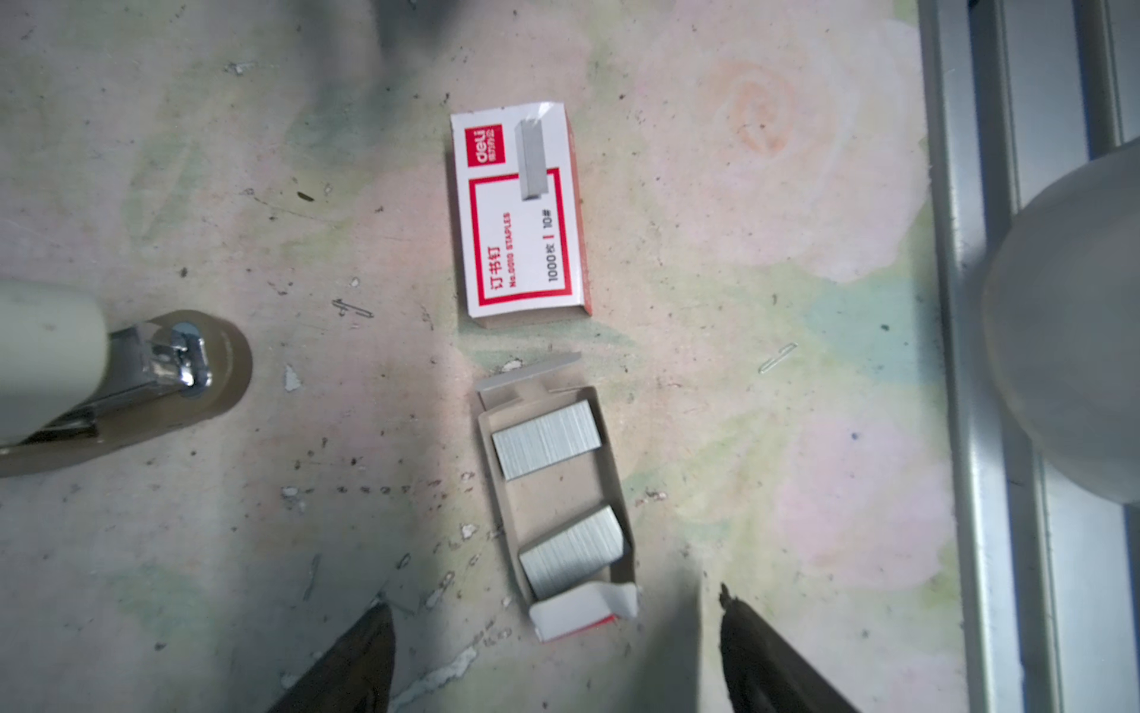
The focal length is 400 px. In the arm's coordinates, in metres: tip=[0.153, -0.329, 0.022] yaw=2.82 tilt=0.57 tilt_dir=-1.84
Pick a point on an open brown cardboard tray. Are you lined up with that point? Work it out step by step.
Open brown cardboard tray: pixel (554, 488)
Going straight down, the gripper lands at: (551, 618)
Offset right in the image ≈ 0.000 m
Offset up in the image ≈ 0.026 m
Image right, in the arm's axes = (cos(yaw), sin(yaw)) = (cos(2.82), sin(2.82)) = (-0.949, 0.316)
Image up, in the arm's axes = (-sin(yaw), cos(yaw)) = (-0.316, -0.949)
Move = offset right × image right + offset up × image up = 0.000 × (-0.949, 0.316) + 0.026 × (-0.316, -0.949) = (-0.008, -0.025) m
Target = tip + move = (0.153, -0.329) + (-0.008, -0.025) = (0.145, -0.354) m
Length of the move = √((-0.008)² + (-0.025)²) = 0.026 m
Lined up (within 0.02 m)? 0.026 ≥ 0.02, so no
